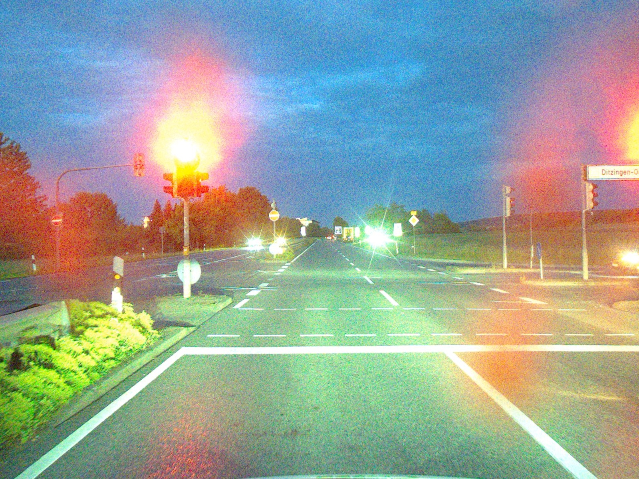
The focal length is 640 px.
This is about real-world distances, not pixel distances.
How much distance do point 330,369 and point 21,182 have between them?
129 ft

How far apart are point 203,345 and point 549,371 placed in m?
4.63

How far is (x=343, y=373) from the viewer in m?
7.13

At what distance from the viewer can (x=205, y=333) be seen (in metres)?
10.1

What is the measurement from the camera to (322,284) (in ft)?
68.6

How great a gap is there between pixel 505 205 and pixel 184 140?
19.1m

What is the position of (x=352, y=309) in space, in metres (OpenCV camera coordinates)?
(0.70, 1.41, 13.52)

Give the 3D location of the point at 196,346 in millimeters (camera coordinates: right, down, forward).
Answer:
(-1730, 1433, 9125)

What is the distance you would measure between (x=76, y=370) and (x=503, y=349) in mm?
5509

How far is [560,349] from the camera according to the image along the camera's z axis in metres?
8.76

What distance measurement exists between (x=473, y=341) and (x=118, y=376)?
5.06 meters

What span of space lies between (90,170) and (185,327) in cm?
3200

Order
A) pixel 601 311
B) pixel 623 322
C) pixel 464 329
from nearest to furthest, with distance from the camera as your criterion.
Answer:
pixel 464 329 → pixel 623 322 → pixel 601 311

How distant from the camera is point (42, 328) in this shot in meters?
6.74

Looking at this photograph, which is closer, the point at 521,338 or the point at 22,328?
the point at 22,328

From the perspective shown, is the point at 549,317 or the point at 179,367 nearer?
the point at 179,367

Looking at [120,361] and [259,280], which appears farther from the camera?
[259,280]

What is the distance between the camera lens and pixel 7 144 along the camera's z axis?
42.8 meters

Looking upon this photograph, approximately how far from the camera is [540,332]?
10.3 m

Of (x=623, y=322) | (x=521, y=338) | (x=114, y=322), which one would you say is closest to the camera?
(x=114, y=322)

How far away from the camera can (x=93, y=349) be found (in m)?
6.64

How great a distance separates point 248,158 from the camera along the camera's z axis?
38.6 m

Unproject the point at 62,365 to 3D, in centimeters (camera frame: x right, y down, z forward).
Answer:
(-236, 111, 599)
